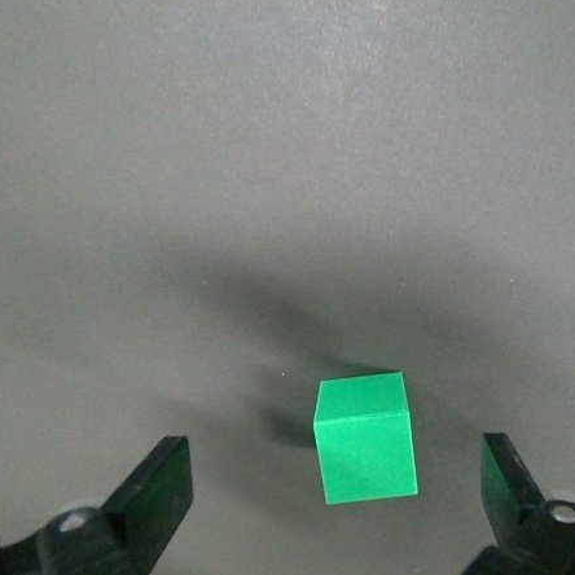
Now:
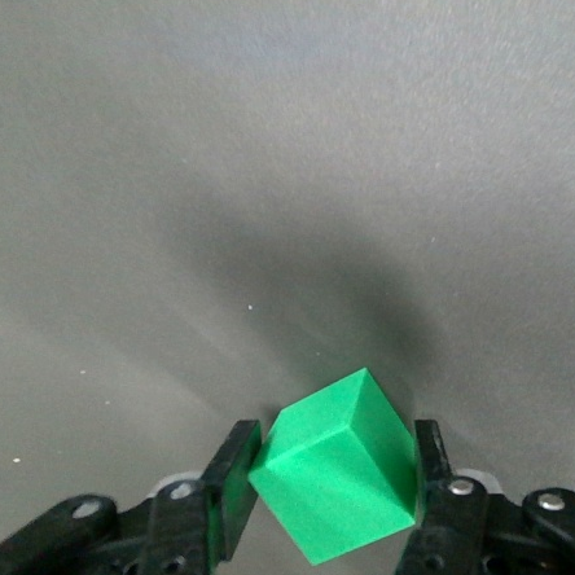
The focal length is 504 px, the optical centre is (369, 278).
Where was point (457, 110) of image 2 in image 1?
[390, 196]
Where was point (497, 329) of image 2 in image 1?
[463, 334]
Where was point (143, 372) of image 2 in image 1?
[207, 454]
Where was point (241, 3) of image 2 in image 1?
[217, 164]
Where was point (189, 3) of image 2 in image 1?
[178, 173]
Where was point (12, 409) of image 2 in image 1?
hidden
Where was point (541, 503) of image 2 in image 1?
on the gripper
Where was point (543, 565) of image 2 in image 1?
on the gripper
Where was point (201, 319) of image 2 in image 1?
[244, 397]
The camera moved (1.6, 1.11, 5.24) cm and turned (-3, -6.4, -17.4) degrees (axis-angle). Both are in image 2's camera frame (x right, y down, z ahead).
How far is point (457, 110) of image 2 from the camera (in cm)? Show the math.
Same point in image 1: (390, 196)
Lens distortion: small
Corrected for the turn = (390, 196) rotated by (3, 6.4, 17.4) degrees = (475, 187)
Parallax in y = 187 - 110 = 77 px
Pixels from centre = 187 - 278 = -91 px
Depth = (focal length * move down - pixels from centre * move ahead) / parallax = (504 * 1.11 - (-91) * 5.24) / 77 = (559.44 - (-476.84)) / 77 = 1036.28 / 77 = 13.5 cm
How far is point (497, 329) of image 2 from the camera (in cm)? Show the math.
Same point in image 1: (463, 334)
Lens distortion: small
Corrected for the turn = (463, 334) rotated by (3, 6.4, 17.4) degrees = (503, 343)
Parallax in y = 343 - 329 = 14 px
Pixels from centre = 343 - 278 = 65 px
Depth = (focal length * move down - pixels from centre * move ahead) / parallax = (504 * 1.11 - 65 * 5.24) / 14 = (559.44 - 340.6) / 14 = 218.84 / 14 = 15.6 cm
